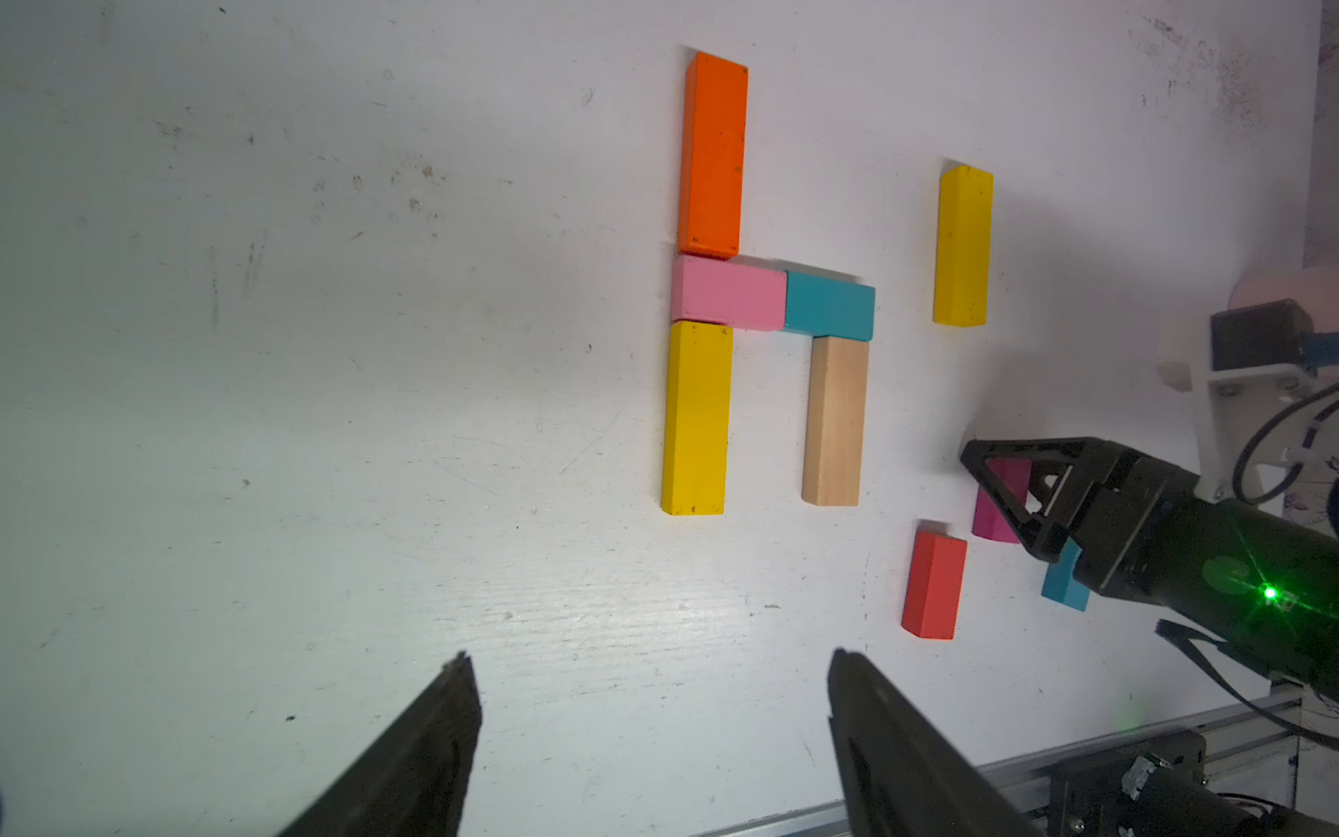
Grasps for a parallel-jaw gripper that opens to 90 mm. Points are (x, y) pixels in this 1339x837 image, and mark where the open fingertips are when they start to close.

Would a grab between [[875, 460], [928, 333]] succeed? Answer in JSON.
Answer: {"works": false, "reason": "misses"}

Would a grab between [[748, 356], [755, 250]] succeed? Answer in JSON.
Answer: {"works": true}

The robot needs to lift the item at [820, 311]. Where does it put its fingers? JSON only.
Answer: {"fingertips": [[769, 239], [771, 371]]}

